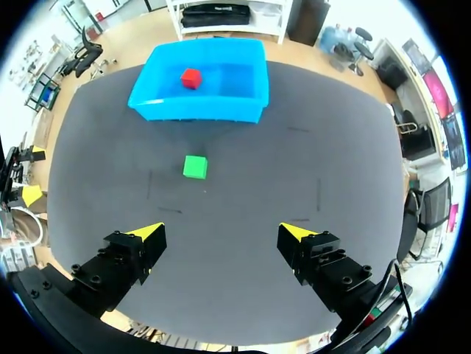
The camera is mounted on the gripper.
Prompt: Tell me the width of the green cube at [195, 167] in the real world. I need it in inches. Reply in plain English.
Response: The green cube at [195, 167]: about 1.3 inches.

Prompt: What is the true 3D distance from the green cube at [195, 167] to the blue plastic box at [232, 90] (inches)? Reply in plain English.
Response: ~6.7 inches

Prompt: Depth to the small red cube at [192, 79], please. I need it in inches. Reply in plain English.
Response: 9.9 inches.

